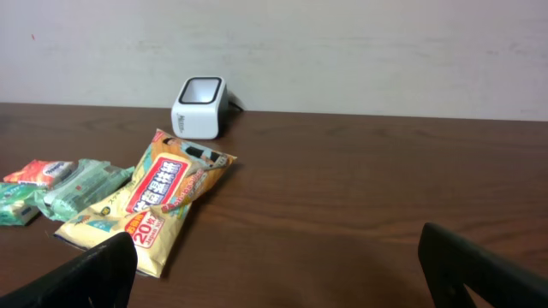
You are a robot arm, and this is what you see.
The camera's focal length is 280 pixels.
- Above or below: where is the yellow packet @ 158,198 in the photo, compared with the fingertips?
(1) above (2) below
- (1) above
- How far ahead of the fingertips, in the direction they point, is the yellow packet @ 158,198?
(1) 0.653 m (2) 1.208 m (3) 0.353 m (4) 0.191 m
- (4) 0.191 m
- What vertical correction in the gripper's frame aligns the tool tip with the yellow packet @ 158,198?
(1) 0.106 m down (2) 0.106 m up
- (1) 0.106 m down
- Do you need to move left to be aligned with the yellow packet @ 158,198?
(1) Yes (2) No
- (1) Yes
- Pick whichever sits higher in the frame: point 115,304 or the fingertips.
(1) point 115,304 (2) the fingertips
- (2) the fingertips
